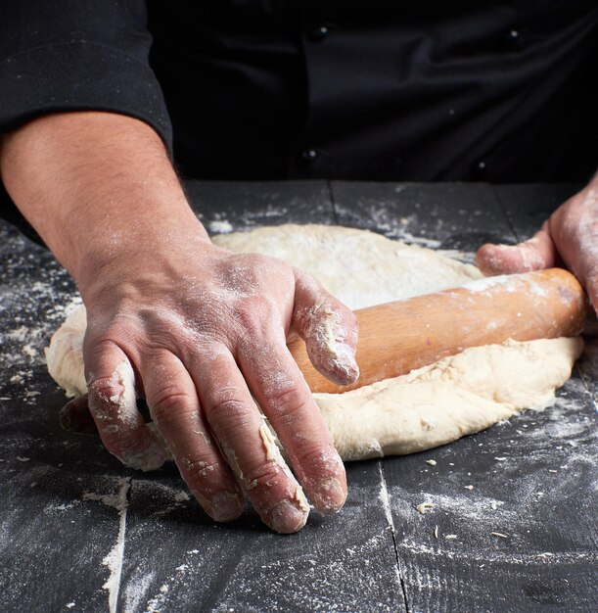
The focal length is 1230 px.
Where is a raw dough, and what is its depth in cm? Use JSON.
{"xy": [398, 398], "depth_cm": 69.5}
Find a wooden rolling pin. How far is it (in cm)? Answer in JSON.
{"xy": [456, 324], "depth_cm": 73.2}
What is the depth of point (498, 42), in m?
0.977
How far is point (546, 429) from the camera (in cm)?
69.8
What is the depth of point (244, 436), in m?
0.592
